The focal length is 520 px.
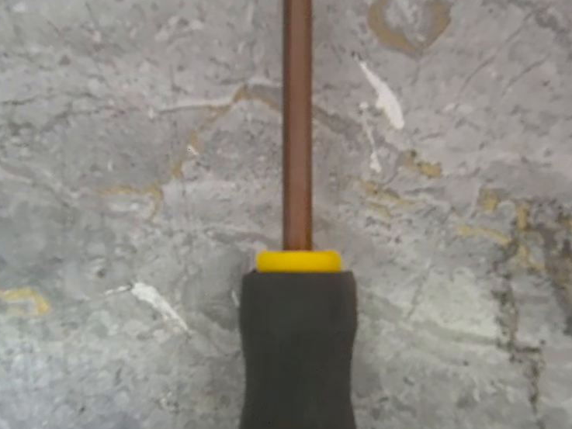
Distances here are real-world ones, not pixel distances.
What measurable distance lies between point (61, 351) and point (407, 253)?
0.067 m

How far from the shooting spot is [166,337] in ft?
0.316

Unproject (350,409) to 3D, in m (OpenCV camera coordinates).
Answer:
(0.010, 0.028, 0.077)

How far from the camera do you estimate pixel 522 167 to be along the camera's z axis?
0.097m

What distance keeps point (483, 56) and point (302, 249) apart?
48mm

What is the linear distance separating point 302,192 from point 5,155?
0.056 metres

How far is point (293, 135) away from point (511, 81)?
0.042 m

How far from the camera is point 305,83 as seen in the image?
3.61 inches

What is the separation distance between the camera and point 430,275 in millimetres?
96

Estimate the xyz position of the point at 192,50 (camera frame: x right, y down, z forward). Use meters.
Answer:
(-0.017, -0.027, 0.099)

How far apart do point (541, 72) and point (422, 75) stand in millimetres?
22

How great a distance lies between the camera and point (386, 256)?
96 mm

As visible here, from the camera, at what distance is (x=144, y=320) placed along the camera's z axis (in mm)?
96

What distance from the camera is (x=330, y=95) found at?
0.323ft

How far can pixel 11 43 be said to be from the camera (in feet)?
0.328

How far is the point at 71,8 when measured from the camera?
0.100 meters

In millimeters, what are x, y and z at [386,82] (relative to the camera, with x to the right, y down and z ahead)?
(18, -22, 98)

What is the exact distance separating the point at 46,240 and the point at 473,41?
8.5cm
